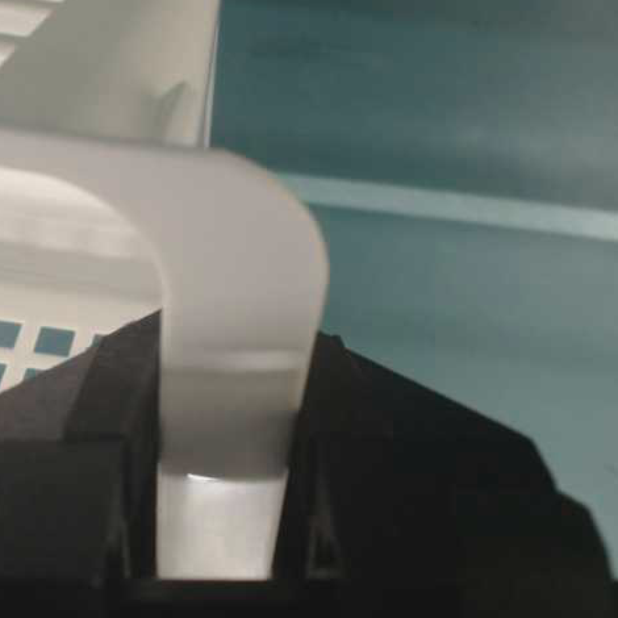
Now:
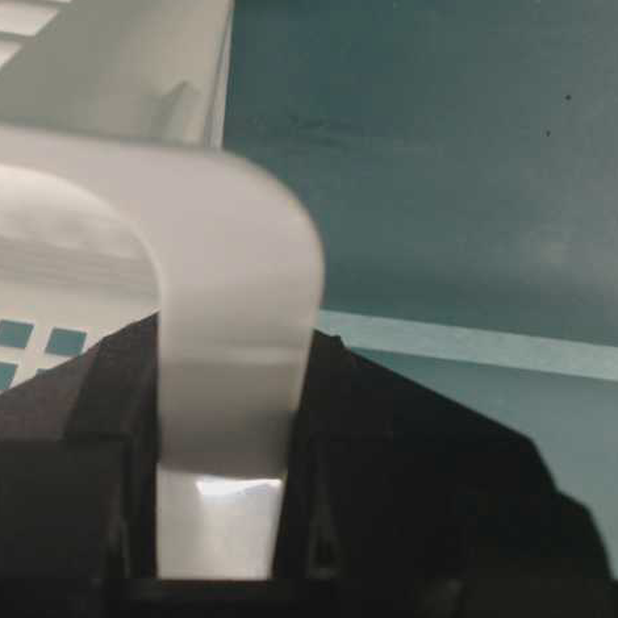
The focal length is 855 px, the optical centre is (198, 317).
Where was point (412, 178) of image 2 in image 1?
[374, 76]
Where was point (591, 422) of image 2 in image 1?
[501, 260]
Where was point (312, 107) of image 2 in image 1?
[308, 27]
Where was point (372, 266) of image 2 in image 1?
[348, 141]
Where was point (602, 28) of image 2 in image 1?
out of view
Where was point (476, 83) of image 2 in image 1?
[414, 10]
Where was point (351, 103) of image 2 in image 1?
[334, 24]
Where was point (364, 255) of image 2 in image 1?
[343, 133]
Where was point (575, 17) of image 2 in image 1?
out of view
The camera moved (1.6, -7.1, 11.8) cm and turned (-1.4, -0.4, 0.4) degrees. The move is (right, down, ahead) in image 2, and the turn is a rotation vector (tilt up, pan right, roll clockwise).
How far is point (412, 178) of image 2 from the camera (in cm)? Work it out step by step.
Same point in image 1: (374, 76)
Lens distortion: small
With the camera's turn undone = (374, 76) rotated by (1.4, 0.4, -0.4) degrees = (380, 52)
Disparity in y = 52 - 178 = -126 px
Pixels from centre = 52 - 317 = -265 px
Depth = (focal length * move down - pixels from centre * move ahead) / disparity = (855 * (-7.1) - (-265) * 11.8) / (-126) = (-6070.5 - (-3127)) / (-126) = -2943.5 / (-126) = 23.4 cm
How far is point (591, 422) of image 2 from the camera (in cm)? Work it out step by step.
Same point in image 1: (501, 260)
Lens distortion: small
With the camera's turn undone = (501, 260) rotated by (1.4, 0.4, -0.4) degrees = (508, 237)
Disparity in y = 237 - 422 = -185 px
Pixels from centre = 237 - 317 = -80 px
Depth = (focal length * move down - pixels from centre * move ahead) / disparity = (855 * (-7.1) - (-80) * 11.8) / (-185) = (-6070.5 - (-944)) / (-185) = -5126.5 / (-185) = 27.7 cm
